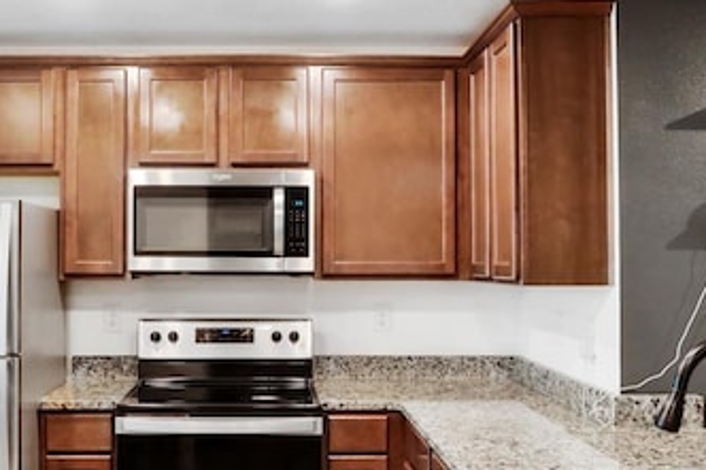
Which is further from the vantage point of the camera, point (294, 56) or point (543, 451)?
point (294, 56)

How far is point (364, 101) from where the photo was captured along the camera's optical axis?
3395 mm

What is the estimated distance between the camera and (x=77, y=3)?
9.17ft

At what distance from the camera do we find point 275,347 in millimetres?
3427

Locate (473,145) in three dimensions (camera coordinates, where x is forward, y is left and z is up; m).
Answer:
(3.34, -0.49, 0.37)

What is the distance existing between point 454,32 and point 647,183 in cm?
112

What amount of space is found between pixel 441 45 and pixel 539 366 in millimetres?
1454

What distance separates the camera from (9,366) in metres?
2.68

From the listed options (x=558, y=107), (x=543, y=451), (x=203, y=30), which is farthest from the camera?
(x=203, y=30)

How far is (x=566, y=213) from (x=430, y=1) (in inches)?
36.6

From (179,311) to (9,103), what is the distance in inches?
46.8

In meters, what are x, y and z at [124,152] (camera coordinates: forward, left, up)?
(3.25, 0.98, 0.36)

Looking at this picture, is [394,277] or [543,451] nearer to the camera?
[543,451]

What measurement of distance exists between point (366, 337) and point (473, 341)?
0.50 metres

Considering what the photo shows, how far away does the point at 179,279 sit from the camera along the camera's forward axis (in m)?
3.52

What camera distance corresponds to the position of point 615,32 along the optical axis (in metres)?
2.69

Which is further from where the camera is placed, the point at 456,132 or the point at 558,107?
the point at 456,132

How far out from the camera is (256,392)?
321 centimetres

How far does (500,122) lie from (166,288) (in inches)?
64.7

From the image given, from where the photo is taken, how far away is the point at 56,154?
3.21m

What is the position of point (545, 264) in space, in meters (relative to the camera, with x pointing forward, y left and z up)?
(2.71, -0.64, -0.10)

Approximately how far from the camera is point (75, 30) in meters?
3.13

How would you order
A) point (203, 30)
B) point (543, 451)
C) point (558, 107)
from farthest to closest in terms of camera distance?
1. point (203, 30)
2. point (558, 107)
3. point (543, 451)
